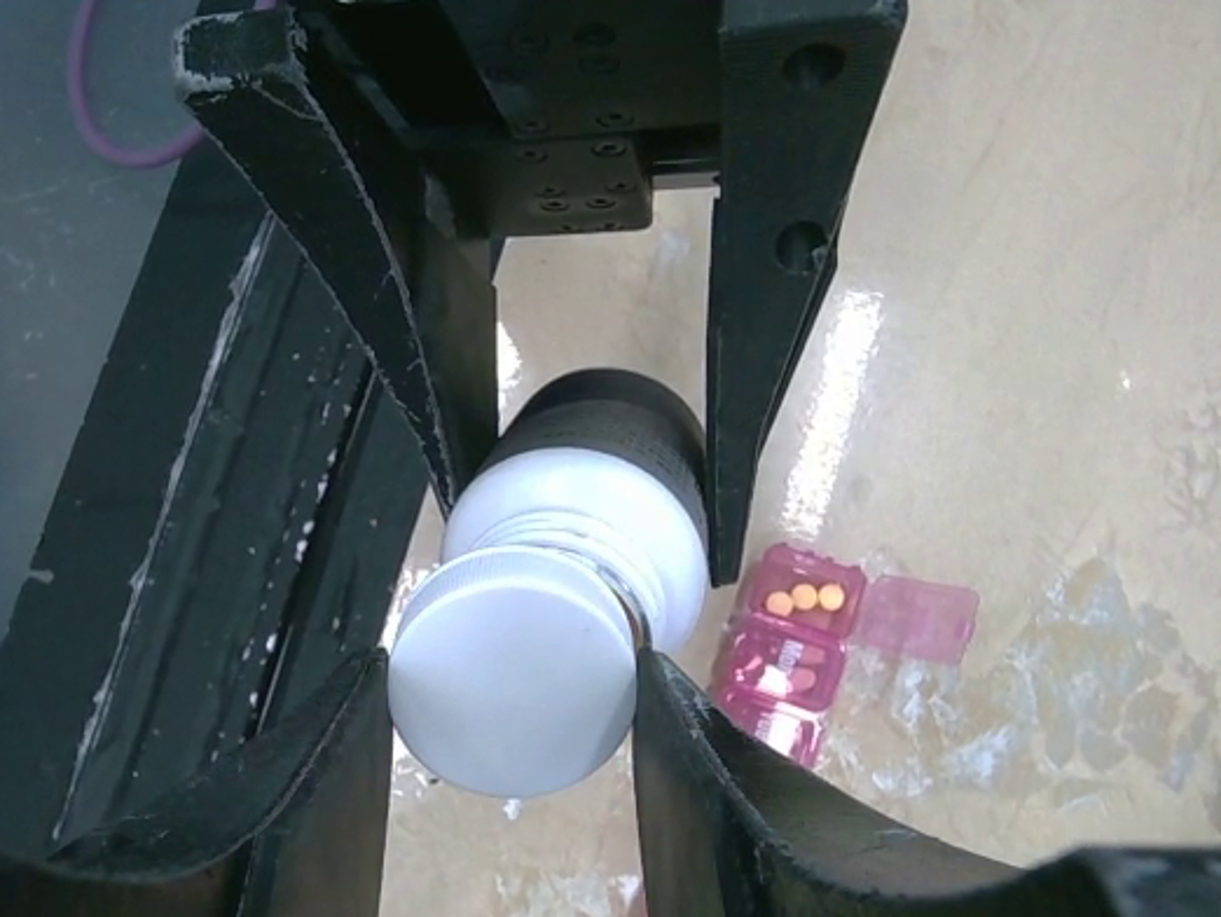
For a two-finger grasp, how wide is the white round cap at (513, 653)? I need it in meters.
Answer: I'd estimate 0.037 meters.
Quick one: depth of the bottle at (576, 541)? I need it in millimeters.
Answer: I'd estimate 150 millimeters.
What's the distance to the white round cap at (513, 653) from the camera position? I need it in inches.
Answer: Around 5.4 inches.
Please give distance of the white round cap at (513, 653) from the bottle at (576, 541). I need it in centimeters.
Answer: ~2.4 centimeters
